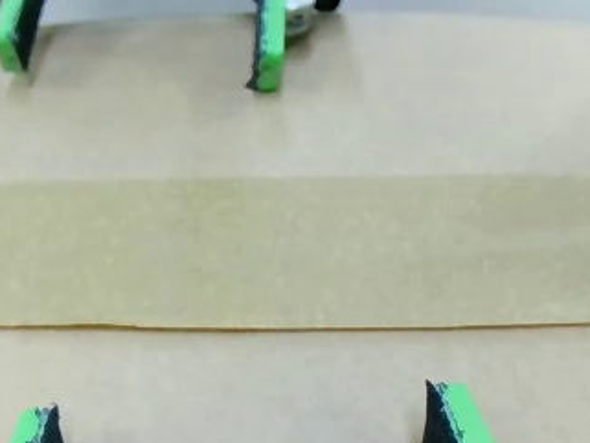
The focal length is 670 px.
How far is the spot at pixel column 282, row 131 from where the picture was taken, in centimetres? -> Around 22 cm.
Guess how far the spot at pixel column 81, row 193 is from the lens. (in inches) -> Around 8 in.
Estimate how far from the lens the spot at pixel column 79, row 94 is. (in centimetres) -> Around 23 cm.
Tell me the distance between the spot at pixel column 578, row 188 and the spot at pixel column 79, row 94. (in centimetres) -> Around 18 cm.
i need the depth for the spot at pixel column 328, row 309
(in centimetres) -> Around 18 cm.
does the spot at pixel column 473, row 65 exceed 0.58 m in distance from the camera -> No.
